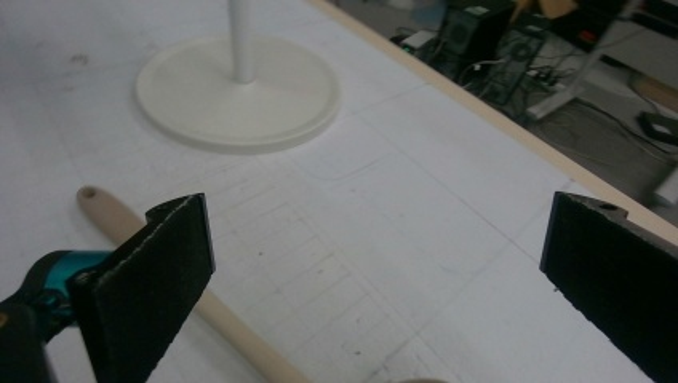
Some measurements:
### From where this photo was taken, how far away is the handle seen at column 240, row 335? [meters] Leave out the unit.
0.210

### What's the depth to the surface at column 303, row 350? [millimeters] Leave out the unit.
210

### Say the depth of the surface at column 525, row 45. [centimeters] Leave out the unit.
148.2

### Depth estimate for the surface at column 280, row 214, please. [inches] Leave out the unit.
10.8

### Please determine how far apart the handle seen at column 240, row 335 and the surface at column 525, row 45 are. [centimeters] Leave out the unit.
169.8

